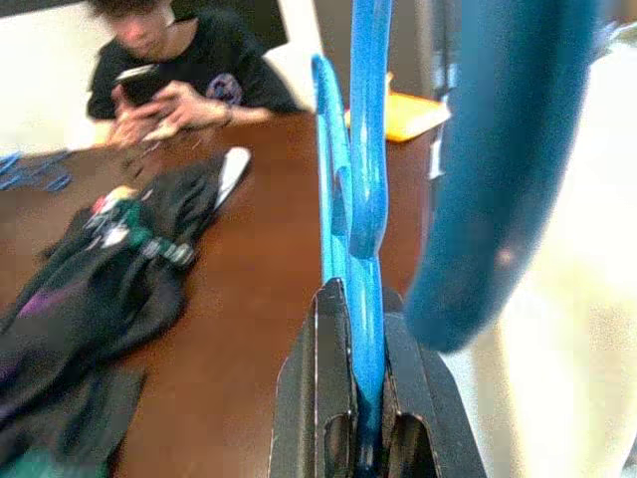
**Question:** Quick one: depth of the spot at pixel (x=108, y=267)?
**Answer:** Around 383 millimeters.

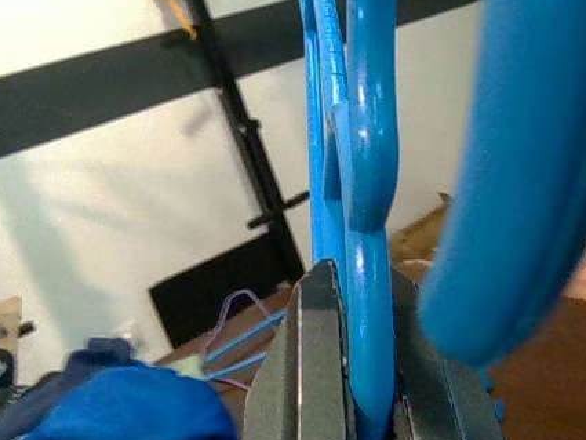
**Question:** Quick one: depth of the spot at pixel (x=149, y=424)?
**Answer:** Around 337 millimeters.

